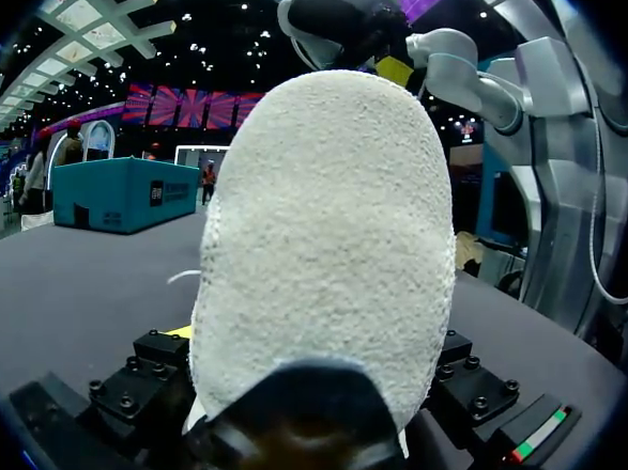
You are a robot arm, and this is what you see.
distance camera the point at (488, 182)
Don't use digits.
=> One hundred seventy-seven centimetres
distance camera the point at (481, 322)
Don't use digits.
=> Eighteen centimetres
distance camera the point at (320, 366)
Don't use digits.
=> Four centimetres
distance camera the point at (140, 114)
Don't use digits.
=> Three hundred sixty-two centimetres
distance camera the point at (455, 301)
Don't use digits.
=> Twenty-three centimetres
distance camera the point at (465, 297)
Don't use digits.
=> Twenty-four centimetres
